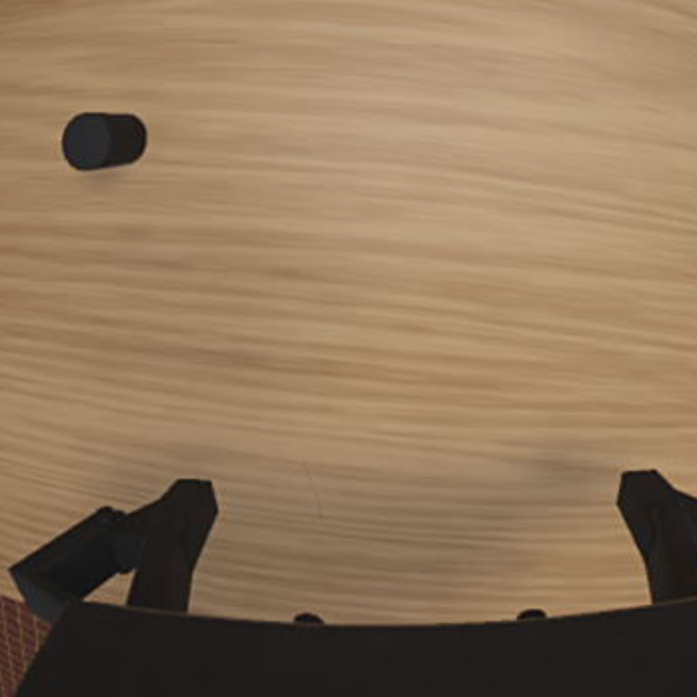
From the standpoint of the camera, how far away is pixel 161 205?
0.524 ft

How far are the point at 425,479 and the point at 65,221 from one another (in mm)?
141

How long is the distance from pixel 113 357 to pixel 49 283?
3.3 centimetres

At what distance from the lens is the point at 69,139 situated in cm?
13.3

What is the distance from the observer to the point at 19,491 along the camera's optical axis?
206 millimetres

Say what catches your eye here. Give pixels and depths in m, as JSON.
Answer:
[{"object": "cap", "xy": [103, 141], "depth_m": 0.132}]

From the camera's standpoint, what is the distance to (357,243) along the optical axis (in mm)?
158

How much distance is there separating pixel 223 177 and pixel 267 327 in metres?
0.045

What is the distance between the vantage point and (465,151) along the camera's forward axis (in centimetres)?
14.6

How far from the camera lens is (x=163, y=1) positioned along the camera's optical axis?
13.8cm

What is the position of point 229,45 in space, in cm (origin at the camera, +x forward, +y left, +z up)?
(14.2, 3.5, 8.2)

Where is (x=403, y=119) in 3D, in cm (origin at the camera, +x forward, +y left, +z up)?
(14.5, -1.4, 6.1)

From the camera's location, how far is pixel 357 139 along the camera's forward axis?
14.8cm

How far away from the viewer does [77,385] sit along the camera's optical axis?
184 millimetres
